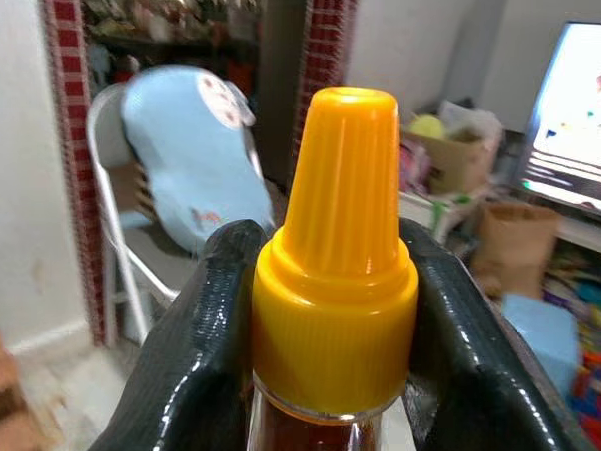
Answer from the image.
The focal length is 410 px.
> quick q: the surface at <217, 127> under 0.5 m from the cam? True or false?
false
> Looking at this photo, what's the depth of the surface at <276, 240>, in metres?
roughly 0.073 m
> Can you tell how far the surface at <69, 417> is from the camera, in metres?
roughly 0.996 m
